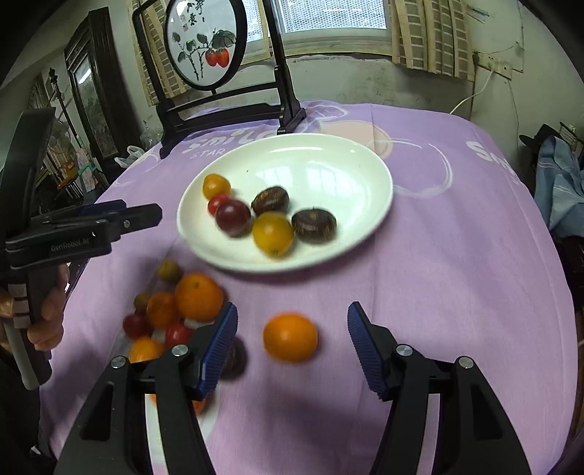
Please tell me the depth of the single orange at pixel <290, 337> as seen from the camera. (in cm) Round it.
14 cm
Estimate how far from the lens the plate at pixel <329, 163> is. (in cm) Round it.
30 cm
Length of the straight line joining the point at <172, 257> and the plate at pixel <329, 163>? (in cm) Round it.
24 cm
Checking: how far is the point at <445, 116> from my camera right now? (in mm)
367 mm
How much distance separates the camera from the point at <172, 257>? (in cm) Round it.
25 cm
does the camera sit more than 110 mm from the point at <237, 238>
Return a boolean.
true
